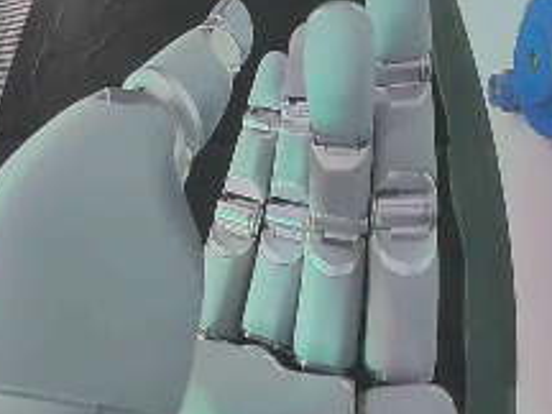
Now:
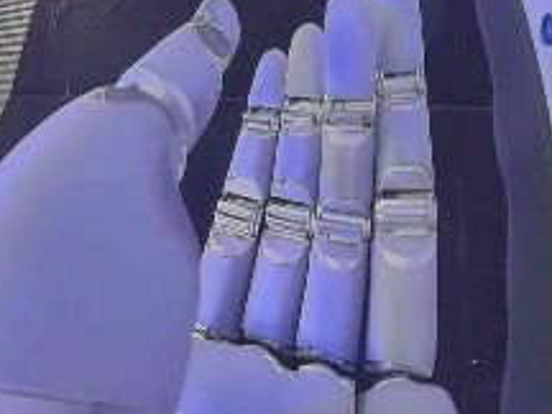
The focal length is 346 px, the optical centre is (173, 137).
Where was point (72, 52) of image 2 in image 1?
[51, 98]
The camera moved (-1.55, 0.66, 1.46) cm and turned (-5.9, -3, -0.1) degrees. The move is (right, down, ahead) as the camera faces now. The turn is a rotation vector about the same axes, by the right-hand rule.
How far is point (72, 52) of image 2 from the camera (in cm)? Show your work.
In image 1: (51, 98)
Lens distortion: too large to triangulate
Depth ≈ 106.2 cm
